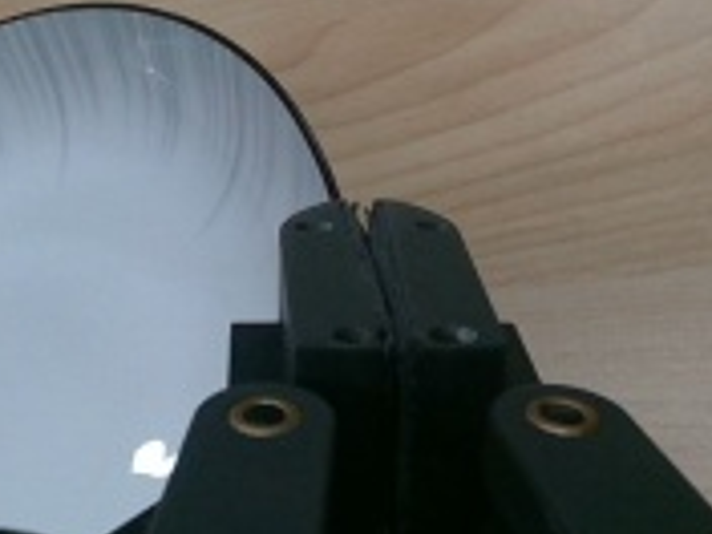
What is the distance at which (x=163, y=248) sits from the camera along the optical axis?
17.6cm

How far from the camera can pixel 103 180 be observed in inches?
7.25

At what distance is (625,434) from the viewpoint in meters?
0.073

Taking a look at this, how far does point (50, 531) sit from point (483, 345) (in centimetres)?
11.6

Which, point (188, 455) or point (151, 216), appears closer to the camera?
point (188, 455)

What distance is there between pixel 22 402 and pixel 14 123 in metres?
0.062

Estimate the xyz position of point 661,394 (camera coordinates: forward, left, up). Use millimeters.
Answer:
(161, -54, -22)

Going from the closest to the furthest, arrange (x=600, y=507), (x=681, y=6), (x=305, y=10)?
(x=600, y=507), (x=681, y=6), (x=305, y=10)

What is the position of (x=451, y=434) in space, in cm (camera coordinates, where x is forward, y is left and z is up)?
(8.0, -0.8, -1.5)

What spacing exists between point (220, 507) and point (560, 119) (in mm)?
154

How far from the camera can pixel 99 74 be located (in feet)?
0.595

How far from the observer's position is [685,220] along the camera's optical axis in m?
0.176

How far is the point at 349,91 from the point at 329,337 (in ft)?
0.484

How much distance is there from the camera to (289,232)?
10.3cm

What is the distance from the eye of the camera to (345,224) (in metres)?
0.109

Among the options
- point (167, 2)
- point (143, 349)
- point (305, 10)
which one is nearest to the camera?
point (143, 349)

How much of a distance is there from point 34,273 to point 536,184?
109mm

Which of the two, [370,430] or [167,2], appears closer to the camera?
[370,430]

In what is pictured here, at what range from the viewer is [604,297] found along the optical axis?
17.3cm

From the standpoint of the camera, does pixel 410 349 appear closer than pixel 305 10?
Yes

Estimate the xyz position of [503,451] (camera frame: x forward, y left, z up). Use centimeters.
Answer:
(7.2, -1.2, -1.5)

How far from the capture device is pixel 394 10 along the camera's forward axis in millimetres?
228

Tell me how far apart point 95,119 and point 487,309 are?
12.5 cm
